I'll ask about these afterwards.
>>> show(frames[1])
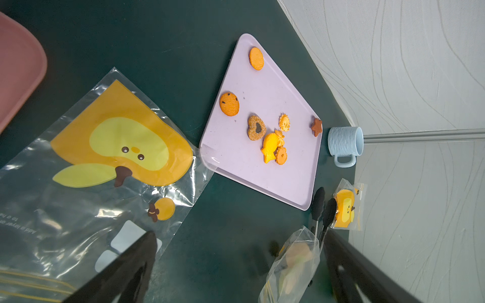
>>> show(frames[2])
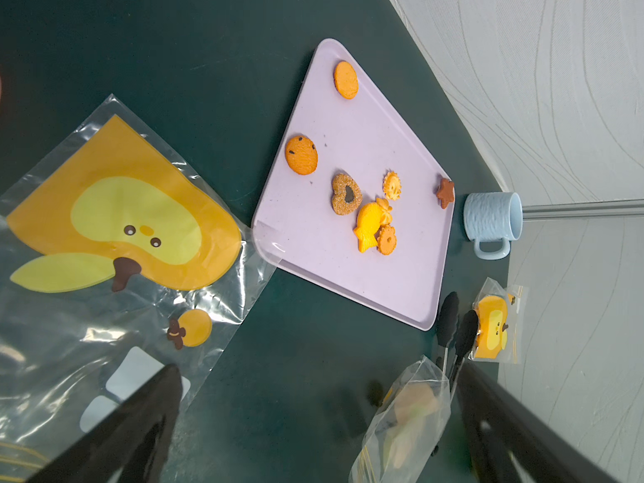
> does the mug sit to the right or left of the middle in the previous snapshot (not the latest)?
right
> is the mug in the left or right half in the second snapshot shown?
right
